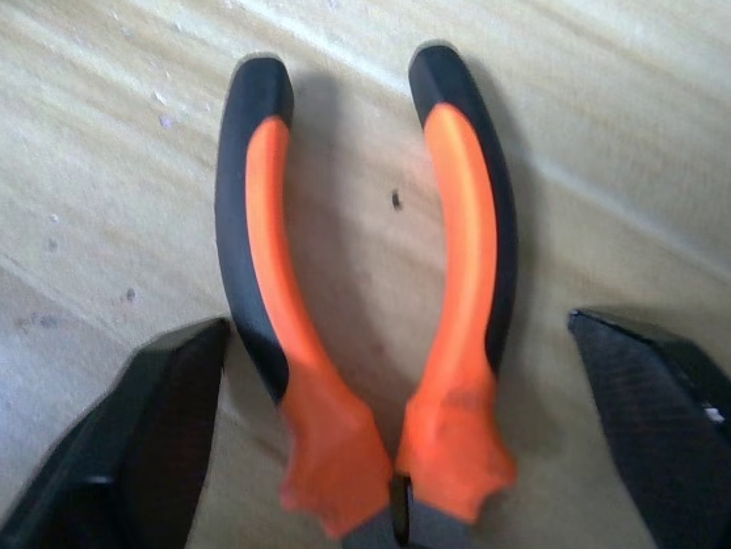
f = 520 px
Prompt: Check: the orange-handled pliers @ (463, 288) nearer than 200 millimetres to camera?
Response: yes

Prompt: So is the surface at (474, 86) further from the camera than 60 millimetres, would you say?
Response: yes

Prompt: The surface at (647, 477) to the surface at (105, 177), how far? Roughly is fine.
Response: around 119 millimetres

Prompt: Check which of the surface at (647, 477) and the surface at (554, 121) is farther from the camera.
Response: the surface at (554, 121)

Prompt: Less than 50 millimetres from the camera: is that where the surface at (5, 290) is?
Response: no

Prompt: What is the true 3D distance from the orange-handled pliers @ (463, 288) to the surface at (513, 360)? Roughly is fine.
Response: around 23 millimetres

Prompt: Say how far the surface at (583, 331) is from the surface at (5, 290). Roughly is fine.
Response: around 116 millimetres

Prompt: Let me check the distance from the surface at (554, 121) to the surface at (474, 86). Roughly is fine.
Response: around 25 millimetres

